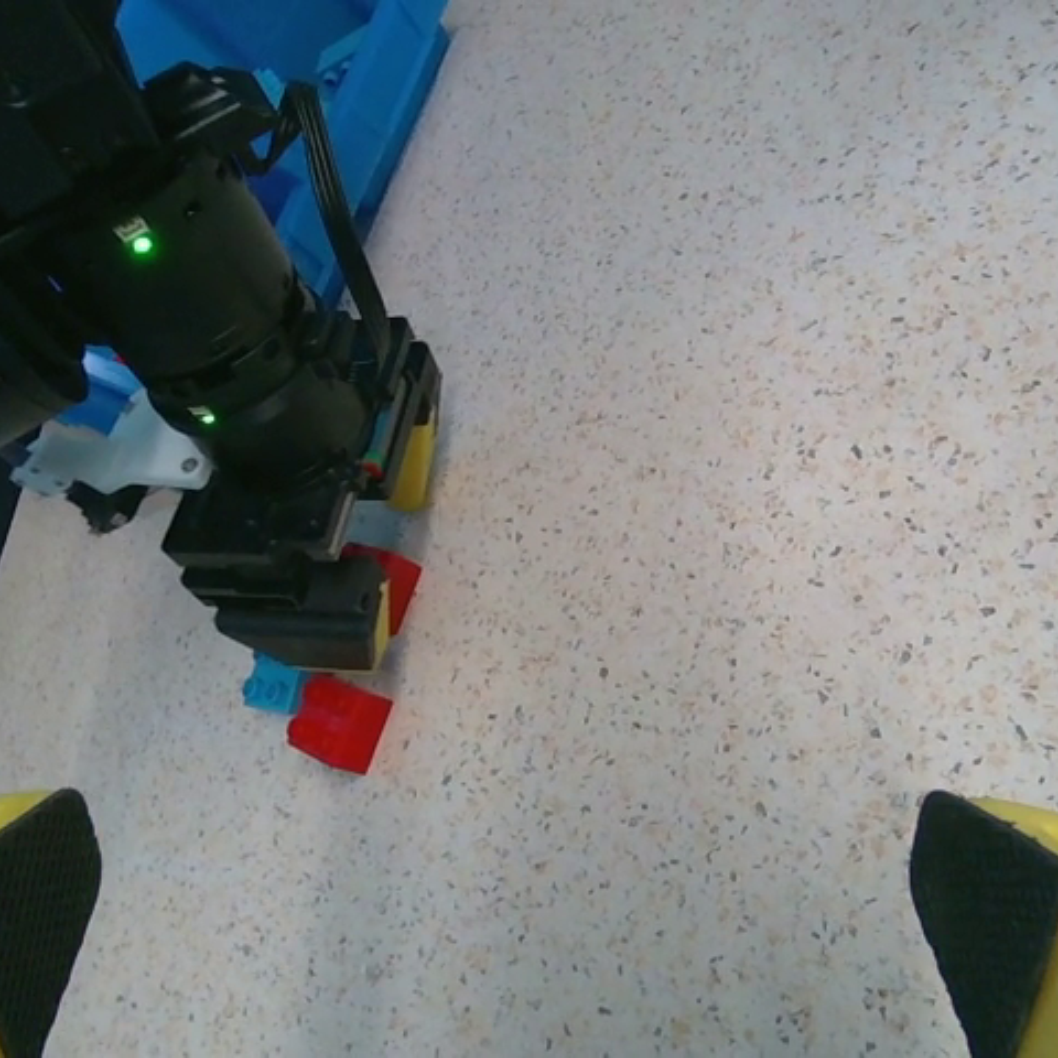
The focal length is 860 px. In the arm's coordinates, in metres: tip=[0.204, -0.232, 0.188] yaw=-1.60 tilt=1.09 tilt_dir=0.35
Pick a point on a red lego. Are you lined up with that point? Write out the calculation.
Red lego: at (338, 724)
Spot straight below the gripper: (905, 927)
Offset right in the image ≈ -0.190 m
Offset up in the image ≈ 0.077 m
Image right, in the arm's axes = (cos(yaw), sin(yaw)) = (cos(-1.60), sin(-1.60)) = (-0.029, -1.000)
Image up, in the arm's axes = (-sin(yaw), cos(yaw)) = (1.000, -0.029)
Move = offset right × image right + offset up × image up = -0.190 × (-0.029, -1.000) + 0.077 × (1.000, -0.029) = (0.083, 0.188) m
New position = tip + move = (0.204, -0.232) + (0.083, 0.188) = (0.287, -0.044) m
Distance to move = √(0.083² + 0.188²) = 0.206 m
Lined up (within 0.02 m)? 0.206 ≥ 0.02, so no
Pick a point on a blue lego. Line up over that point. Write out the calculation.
Blue lego: at (265, 691)
Spot straight below the gripper: (905, 927)
Offset right in the image ≈ -0.232 m
Offset up in the image ≈ 0.097 m
Image right, in the arm's axes = (cos(yaw), sin(yaw)) = (cos(-1.60), sin(-1.60)) = (-0.029, -1.000)
Image up, in the arm's axes = (-sin(yaw), cos(yaw)) = (1.000, -0.029)
Move = offset right × image right + offset up × image up = -0.232 × (-0.029, -1.000) + 0.097 × (1.000, -0.029) = (0.104, 0.229) m
New position = tip + move = (0.204, -0.232) + (0.104, 0.229) = (0.308, -0.003) m
Distance to move = √(0.104² + 0.229²) = 0.252 m
Already lined up (within 0.02 m)? 0.252 ≥ 0.02, so no
